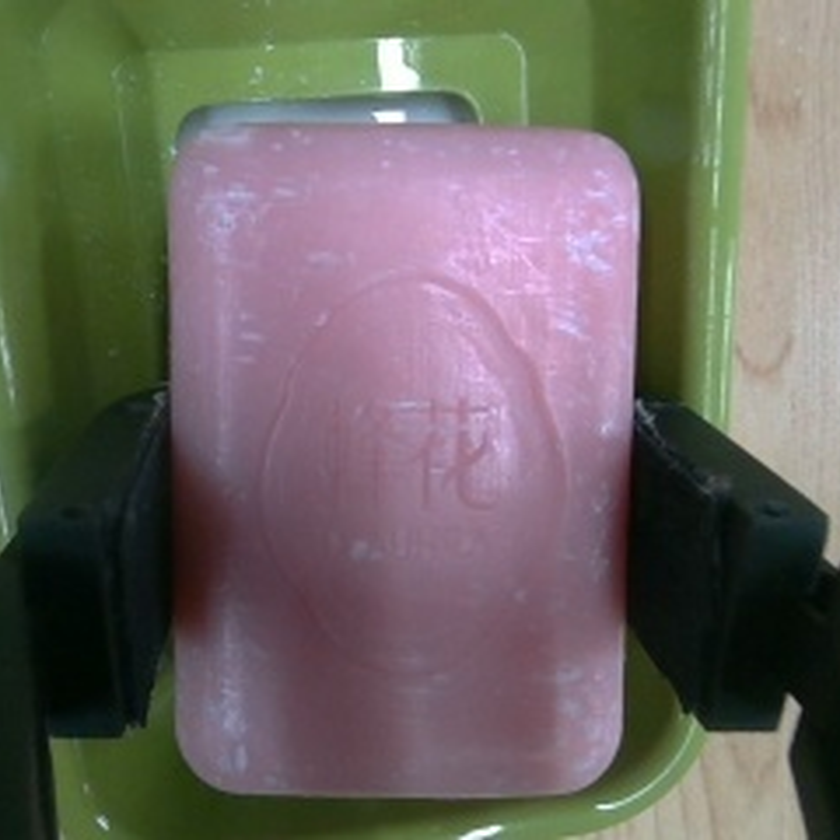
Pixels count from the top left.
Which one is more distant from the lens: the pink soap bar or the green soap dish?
the green soap dish
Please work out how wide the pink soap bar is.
approx. 4.7 centimeters
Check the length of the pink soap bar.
approx. 7.1 centimeters
